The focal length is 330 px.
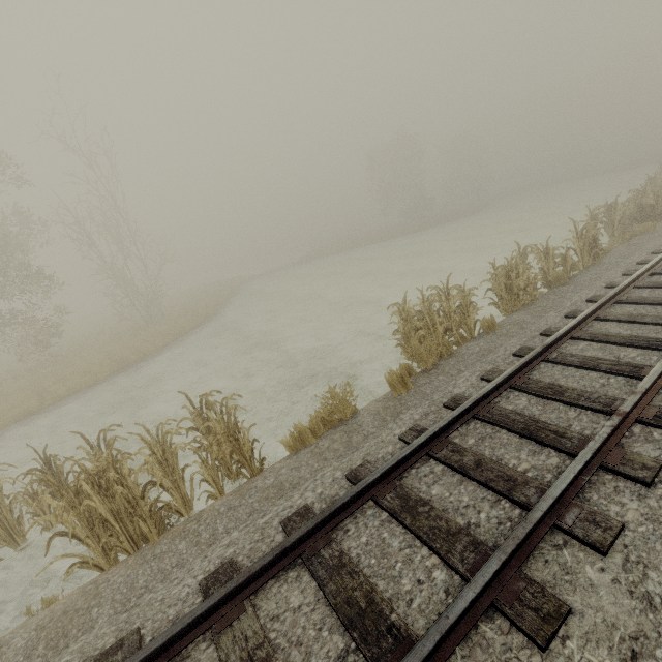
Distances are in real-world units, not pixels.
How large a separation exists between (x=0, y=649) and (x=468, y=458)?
5709 mm

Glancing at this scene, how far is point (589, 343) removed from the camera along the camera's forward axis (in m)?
5.93

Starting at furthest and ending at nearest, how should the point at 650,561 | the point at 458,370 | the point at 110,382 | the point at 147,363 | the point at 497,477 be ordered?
1. the point at 147,363
2. the point at 110,382
3. the point at 458,370
4. the point at 497,477
5. the point at 650,561

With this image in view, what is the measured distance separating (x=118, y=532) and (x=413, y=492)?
440cm

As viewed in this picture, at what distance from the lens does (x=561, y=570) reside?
2805mm

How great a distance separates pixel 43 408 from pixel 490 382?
16748 mm

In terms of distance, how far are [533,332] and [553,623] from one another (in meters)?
5.58

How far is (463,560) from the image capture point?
9.94 feet

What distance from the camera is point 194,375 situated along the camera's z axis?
42.1 ft

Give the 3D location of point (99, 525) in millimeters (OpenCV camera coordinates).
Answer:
(-3429, 2892, 4910)

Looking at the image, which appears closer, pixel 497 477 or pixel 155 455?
pixel 497 477

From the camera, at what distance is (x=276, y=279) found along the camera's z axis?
34.3m

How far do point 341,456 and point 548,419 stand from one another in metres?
2.94

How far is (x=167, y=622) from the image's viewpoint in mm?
3281

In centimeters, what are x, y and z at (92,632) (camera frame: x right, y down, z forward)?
(-252, 318, 349)

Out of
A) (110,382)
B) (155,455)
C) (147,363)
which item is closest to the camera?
(155,455)

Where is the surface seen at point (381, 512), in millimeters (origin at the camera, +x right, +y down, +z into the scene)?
(576, 2086, 3803)

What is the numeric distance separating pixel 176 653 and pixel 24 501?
504 cm

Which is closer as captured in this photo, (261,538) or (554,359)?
(261,538)

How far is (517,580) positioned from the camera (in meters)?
2.76

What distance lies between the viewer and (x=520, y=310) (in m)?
8.69
